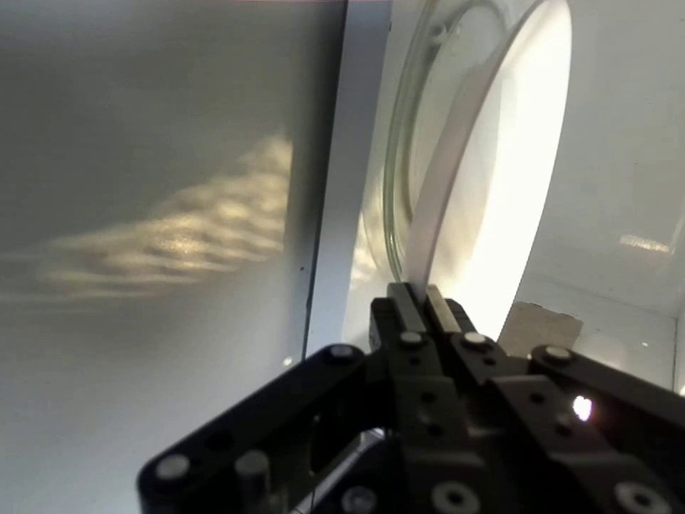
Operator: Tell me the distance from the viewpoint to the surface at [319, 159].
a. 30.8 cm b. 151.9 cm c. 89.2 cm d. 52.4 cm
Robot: a
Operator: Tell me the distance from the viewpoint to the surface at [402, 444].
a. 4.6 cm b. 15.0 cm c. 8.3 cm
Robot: c
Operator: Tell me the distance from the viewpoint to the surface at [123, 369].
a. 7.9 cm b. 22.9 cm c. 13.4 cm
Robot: b
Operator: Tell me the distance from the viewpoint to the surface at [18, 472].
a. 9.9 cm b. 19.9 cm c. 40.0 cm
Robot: b
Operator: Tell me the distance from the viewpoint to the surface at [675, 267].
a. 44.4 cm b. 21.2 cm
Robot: a
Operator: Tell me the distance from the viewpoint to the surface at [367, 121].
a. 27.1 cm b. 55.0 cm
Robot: a
